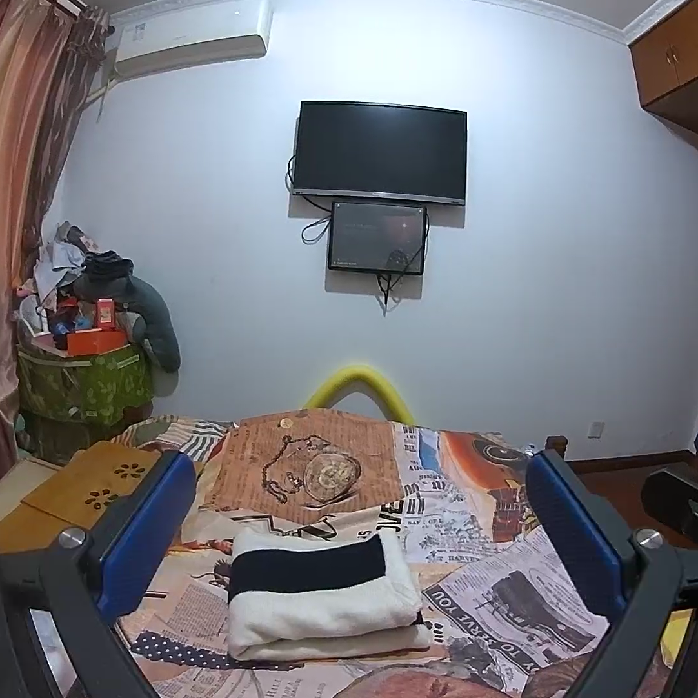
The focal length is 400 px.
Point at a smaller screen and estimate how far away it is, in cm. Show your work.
Pixel: (377, 237)
Edge pixels: (328, 239), (425, 243)
Size in pixels = √((425 − 328)² + (243 − 239)²) = 97 px
True size ≈ 40.2 cm
Distance = focal length × true size / size in pixels = 400 × 40.2 / 97 = 165.8 cm
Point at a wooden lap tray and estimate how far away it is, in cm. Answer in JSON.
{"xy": [82, 493], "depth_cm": 65.6}
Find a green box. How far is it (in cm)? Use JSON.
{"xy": [85, 380], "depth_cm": 129.8}
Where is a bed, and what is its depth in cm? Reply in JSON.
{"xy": [495, 648], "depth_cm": 33.0}
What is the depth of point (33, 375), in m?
1.282
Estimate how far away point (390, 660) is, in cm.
31.8
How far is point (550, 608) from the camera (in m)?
0.392
